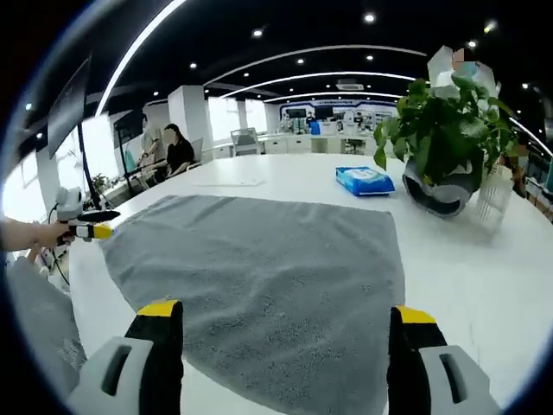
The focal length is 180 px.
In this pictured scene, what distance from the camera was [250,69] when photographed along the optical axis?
132.82 inches

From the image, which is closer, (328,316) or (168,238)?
(328,316)

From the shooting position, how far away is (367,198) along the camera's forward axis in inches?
14.83

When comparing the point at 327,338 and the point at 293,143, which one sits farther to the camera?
the point at 293,143

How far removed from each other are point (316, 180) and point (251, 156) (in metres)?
0.78

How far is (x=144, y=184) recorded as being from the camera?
5.700 ft

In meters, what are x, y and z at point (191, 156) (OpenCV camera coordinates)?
(-1.133, -0.781, 1.935)

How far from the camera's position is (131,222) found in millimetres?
414

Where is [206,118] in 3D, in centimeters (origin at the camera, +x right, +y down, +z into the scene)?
(-192.2, -251.6, 370.6)

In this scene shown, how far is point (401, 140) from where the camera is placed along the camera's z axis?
1.005 feet

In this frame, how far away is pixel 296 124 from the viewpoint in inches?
212.58

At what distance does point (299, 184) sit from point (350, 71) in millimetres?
5347

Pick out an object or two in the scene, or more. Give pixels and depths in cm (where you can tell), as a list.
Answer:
- white desk [484, 268]
- blue flat packet [364, 180]: 38.6 cm

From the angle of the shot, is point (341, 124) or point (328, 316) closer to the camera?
point (328, 316)

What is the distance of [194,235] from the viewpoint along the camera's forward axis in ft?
1.01

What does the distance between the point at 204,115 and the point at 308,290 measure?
4767 mm

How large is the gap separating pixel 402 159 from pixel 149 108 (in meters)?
5.13

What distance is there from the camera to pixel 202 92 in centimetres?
333.3
